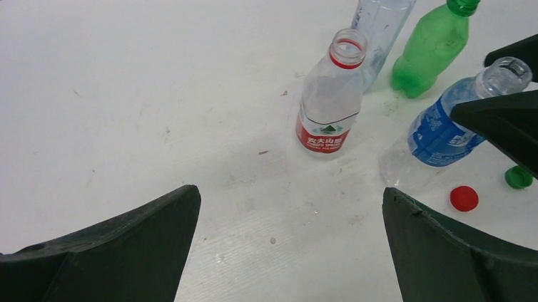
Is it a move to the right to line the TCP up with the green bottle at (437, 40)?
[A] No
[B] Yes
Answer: B
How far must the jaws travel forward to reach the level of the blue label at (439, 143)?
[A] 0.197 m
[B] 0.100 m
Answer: B
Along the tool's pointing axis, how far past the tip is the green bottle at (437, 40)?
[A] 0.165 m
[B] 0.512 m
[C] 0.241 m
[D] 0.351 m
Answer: C
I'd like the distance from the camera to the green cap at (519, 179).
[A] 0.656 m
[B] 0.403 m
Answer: B
